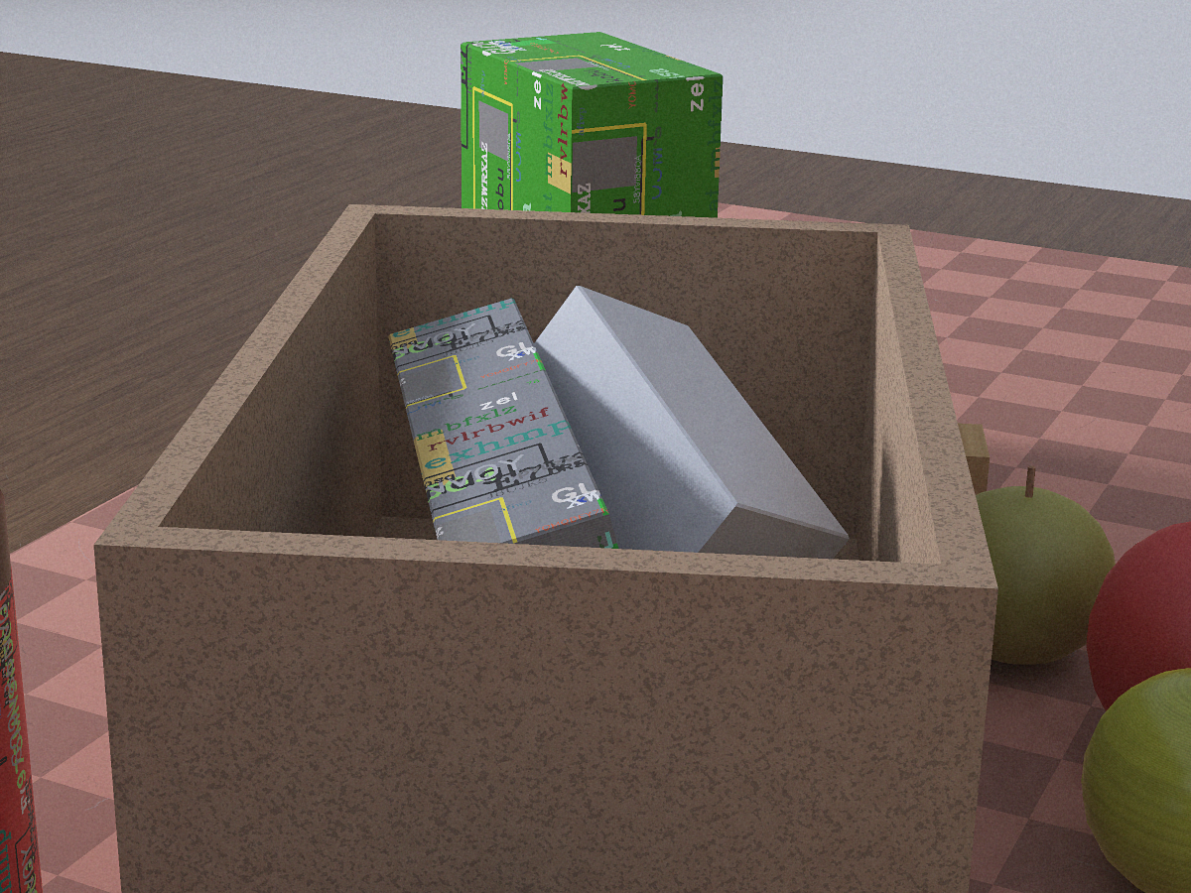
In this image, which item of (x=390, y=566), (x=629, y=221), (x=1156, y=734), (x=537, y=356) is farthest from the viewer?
(x=629, y=221)

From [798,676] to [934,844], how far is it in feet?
0.17

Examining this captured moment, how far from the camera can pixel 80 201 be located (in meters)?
4.69

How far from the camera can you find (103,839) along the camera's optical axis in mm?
562

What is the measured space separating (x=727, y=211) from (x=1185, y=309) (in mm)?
284

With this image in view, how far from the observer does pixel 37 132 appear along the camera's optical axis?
5.33m

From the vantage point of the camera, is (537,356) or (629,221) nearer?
(537,356)

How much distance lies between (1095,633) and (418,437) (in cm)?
20.6

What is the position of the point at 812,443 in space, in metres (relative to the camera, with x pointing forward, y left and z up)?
(0.741, -0.079, 0.001)

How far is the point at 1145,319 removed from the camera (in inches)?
40.05

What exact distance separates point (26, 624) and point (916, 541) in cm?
32.2

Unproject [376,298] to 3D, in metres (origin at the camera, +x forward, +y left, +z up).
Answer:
(0.733, 0.079, 0.053)

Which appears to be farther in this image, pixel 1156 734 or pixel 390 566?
pixel 1156 734

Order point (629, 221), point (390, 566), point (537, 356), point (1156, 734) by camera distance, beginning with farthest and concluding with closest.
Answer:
point (629, 221)
point (537, 356)
point (1156, 734)
point (390, 566)

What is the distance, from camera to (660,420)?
1.937 feet

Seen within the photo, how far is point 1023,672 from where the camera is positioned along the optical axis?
66.4 centimetres

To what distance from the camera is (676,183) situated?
0.78m

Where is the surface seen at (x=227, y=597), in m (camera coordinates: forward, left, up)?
(0.457, 0.083, -0.034)

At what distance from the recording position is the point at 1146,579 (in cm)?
58.4

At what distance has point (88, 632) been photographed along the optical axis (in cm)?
67.8

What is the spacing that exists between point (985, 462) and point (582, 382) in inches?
7.80

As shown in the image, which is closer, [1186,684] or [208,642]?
[208,642]

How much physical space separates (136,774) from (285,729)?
0.04 m
